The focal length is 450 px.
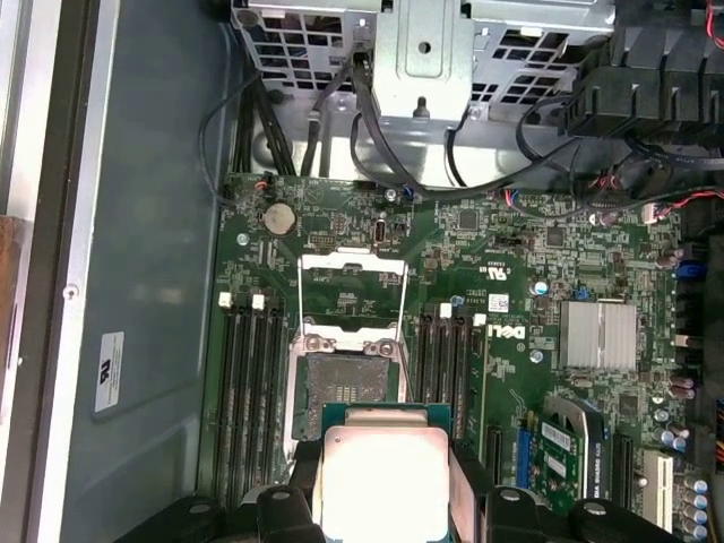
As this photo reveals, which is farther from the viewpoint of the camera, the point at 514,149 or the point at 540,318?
the point at 514,149

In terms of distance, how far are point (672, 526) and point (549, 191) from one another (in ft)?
0.753

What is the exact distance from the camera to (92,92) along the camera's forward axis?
0.146m

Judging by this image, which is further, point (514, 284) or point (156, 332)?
point (514, 284)

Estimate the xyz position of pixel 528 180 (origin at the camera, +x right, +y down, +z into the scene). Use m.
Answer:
(0.117, -0.066, 0.310)

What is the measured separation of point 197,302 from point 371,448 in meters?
0.166

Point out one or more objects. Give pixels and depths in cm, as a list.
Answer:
- grey metal drive cage (420, 58): 21.8 cm
- white label (109, 370): 17.9 cm
- dark square metal-framed socket (344, 390): 28.1 cm

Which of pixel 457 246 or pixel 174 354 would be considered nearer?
pixel 174 354

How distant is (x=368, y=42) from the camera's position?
9.68 inches

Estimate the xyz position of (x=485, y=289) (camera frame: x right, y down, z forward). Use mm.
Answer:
(82, 8, 291)

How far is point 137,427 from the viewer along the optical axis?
20.5 cm

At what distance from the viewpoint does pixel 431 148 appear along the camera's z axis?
1.025ft

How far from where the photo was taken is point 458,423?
280 mm

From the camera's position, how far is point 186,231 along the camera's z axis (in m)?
0.248

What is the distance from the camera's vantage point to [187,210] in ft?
0.813

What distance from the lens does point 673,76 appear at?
0.740 feet

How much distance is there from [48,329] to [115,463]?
79mm

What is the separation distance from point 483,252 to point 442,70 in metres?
0.121
